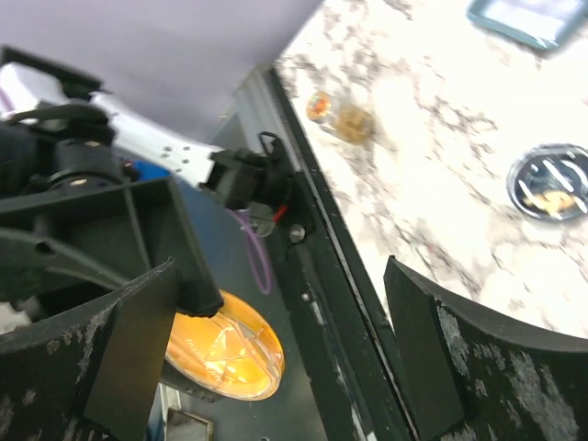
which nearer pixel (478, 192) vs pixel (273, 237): pixel (478, 192)
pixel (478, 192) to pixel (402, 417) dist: 277 mm
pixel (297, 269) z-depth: 572 mm
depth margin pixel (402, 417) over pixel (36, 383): 358 mm
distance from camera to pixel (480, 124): 406 mm
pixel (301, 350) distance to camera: 543 mm
